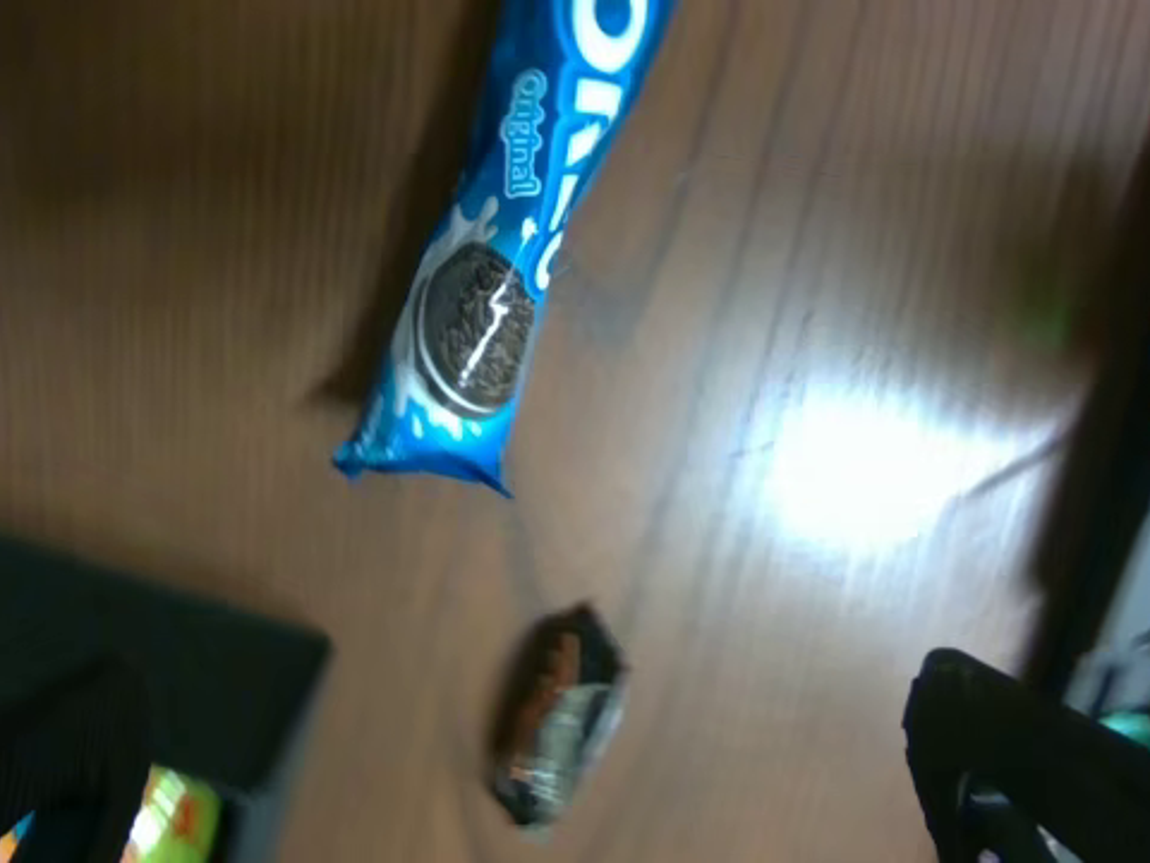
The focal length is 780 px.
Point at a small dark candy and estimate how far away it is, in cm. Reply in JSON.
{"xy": [559, 720], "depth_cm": 26.2}
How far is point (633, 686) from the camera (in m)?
0.286
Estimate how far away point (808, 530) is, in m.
0.269
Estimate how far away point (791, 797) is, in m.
0.297
